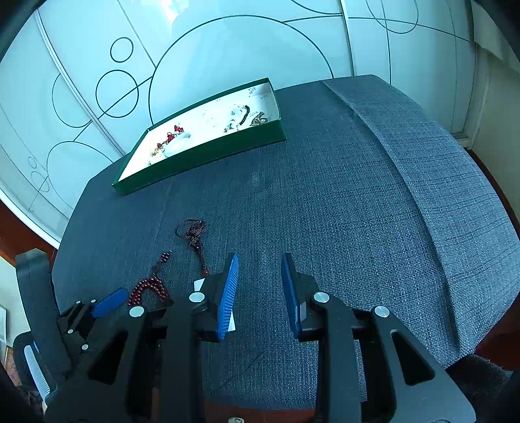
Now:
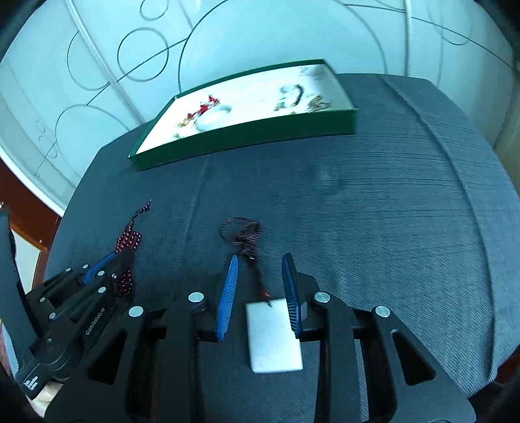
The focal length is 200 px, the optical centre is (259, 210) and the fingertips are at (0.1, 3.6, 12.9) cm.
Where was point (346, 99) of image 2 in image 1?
[278, 111]
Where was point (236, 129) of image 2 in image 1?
[193, 152]
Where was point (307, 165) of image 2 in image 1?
[244, 173]
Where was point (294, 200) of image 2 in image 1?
[232, 202]
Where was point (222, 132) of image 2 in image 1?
[183, 155]
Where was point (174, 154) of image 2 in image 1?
[148, 178]
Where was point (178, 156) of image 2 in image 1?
[151, 180]
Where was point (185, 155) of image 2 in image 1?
[156, 178]
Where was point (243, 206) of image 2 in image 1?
[197, 214]
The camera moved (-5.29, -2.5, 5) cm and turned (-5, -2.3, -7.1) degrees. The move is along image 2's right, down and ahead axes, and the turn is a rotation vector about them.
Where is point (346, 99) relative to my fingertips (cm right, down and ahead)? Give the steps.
Match in image 1: (278, 111)
Lens distortion: too large to triangulate
Depth ~ 20.9 cm
Right of the camera ~ 11.1 cm
Down from the camera ~ -14.1 cm
Offset = (right, down, depth) - fingertips = (11.1, -14.1, 20.9) - (0.1, 3.6, 12.9) = (11.0, -17.7, 8.0) cm
Between the fingers? no
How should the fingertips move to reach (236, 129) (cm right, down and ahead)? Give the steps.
Match in image 1: (193, 152)
Lens distortion: too large to triangulate
Depth ~ 22.0 cm
Right of the camera ~ -2.8 cm
Down from the camera ~ -9.4 cm
Offset = (right, down, depth) - fingertips = (-2.8, -9.4, 22.0) - (0.1, 3.6, 12.9) = (-2.9, -13.0, 9.1) cm
Between the fingers? no
